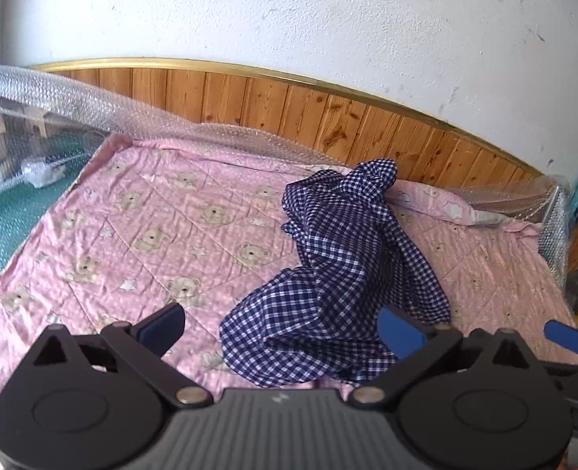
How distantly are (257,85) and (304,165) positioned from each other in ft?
0.693

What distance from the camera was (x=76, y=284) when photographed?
35.5 cm

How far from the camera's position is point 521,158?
596mm

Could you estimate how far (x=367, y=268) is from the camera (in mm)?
359

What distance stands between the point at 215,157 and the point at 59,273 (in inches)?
15.75

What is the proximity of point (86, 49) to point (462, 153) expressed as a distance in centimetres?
94.4

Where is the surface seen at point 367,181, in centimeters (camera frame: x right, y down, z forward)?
(15.0, -10.2, 54.5)

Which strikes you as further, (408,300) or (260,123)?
(260,123)

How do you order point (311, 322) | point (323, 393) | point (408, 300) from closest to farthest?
point (323, 393)
point (311, 322)
point (408, 300)

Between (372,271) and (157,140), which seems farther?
(157,140)

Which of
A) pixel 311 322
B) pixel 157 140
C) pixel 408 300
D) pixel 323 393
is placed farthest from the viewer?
pixel 157 140

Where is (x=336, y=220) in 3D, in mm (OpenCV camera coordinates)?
(70, -21, 431)

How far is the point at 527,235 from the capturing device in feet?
2.384

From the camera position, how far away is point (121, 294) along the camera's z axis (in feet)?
1.203

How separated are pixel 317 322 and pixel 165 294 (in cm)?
22.3

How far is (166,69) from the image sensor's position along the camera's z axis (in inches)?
20.49

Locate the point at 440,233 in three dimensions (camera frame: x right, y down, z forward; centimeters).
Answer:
(36.9, -0.5, 65.6)

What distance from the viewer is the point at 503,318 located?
0.496m

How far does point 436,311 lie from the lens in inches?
17.49

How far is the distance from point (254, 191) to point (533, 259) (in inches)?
33.48

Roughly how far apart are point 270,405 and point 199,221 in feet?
1.561

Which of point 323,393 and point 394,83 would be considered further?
point 394,83

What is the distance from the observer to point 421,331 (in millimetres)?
96
